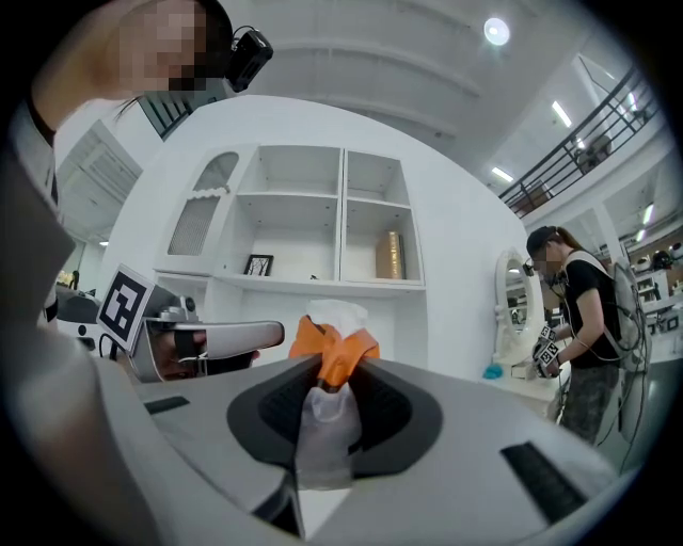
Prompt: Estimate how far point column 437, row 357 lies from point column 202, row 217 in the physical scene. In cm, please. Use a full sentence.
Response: A straight line from point column 202, row 217 to point column 437, row 357 would be 112.6 cm long.

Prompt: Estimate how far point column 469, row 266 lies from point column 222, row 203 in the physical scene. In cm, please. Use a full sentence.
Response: A straight line from point column 222, row 203 to point column 469, row 266 would be 123.0 cm long.

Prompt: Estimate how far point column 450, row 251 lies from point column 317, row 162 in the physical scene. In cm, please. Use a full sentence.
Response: A straight line from point column 317, row 162 to point column 450, row 251 would be 85.3 cm long.

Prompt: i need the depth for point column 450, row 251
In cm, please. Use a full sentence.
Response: Point column 450, row 251 has a depth from the camera of 81.0 cm.

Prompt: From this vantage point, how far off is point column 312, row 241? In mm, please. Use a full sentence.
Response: Point column 312, row 241 appears at a camera distance of 730 mm.

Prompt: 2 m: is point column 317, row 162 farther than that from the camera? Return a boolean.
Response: false

